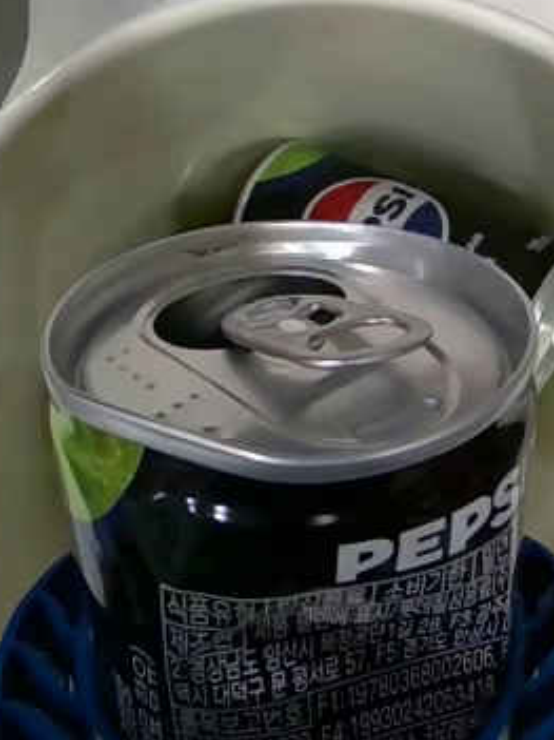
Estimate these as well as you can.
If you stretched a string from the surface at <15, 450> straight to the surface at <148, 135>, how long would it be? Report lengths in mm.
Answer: 96 mm
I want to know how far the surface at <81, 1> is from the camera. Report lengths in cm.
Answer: 39.9 cm
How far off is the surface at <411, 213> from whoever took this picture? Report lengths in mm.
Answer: 246 mm
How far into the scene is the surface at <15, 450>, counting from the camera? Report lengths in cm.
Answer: 23.8 cm
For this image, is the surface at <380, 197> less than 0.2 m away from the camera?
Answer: no
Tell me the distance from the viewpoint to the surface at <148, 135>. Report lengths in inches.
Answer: 9.0 in
